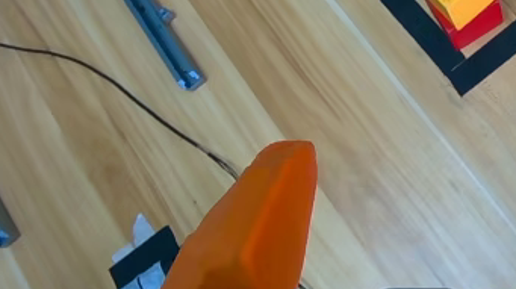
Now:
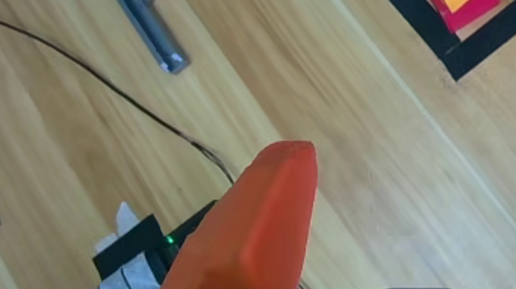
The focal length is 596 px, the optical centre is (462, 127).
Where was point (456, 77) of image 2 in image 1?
[461, 93]
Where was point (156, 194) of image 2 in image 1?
[172, 206]
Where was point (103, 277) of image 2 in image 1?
[119, 287]
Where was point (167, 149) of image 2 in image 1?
[182, 162]
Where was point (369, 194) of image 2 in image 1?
[378, 205]
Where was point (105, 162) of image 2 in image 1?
[122, 175]
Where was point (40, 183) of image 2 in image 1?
[59, 196]
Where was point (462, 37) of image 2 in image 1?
[467, 54]
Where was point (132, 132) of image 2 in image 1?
[149, 146]
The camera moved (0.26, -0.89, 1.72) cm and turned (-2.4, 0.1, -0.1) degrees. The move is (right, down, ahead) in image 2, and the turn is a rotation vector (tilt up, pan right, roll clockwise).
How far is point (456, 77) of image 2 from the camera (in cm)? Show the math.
Same point in image 1: (461, 93)
Lens distortion: small
Without the rotation = (461, 93) rotated by (2.4, -0.1, 0.1) degrees = (460, 68)
Parallax in y = 68 - 77 = -9 px, too small to triangulate
Estimated depth ≈ 40.6 cm
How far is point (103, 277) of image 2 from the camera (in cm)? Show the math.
Same point in image 1: (119, 287)
Lens distortion: too large to triangulate
Estimated depth ≈ 42.0 cm
